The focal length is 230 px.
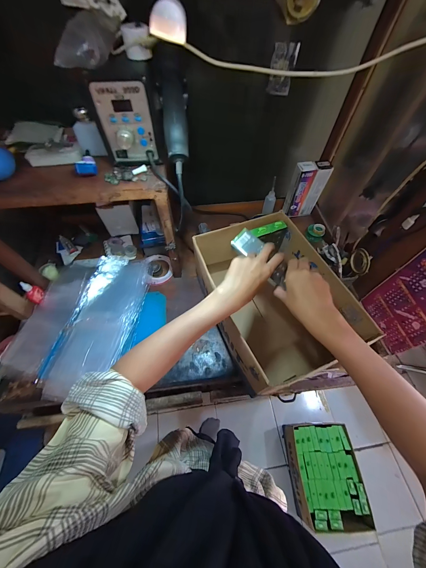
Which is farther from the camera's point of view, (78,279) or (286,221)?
(78,279)

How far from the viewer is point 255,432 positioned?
43.27 inches

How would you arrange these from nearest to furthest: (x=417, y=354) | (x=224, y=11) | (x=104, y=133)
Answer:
(x=104, y=133) < (x=224, y=11) < (x=417, y=354)

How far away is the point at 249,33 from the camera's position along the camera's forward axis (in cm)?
88.2

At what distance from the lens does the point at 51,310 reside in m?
0.579

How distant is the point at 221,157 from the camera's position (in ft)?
2.532

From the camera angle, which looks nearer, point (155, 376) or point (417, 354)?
point (155, 376)

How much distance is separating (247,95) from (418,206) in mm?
581

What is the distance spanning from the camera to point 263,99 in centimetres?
69.0

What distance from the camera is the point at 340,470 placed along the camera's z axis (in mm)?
906

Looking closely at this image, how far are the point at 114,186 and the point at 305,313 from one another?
1.277 feet

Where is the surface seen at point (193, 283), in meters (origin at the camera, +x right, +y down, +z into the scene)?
(-0.058, -0.001, 0.672)

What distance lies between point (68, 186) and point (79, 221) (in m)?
0.401

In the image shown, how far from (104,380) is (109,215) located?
1.696 feet

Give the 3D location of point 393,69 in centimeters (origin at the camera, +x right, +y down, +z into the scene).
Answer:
(45.2, -53.7, 56.3)

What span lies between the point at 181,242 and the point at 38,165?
0.375 meters

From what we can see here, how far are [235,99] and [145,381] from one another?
803 mm

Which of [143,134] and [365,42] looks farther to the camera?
[365,42]

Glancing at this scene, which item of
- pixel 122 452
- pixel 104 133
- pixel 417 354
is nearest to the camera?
pixel 122 452

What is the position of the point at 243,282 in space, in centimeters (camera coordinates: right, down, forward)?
(4.8, -0.2, 35.6)

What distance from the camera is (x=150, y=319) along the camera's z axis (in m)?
0.591

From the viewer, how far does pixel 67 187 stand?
1.293ft

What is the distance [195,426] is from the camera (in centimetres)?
109.8
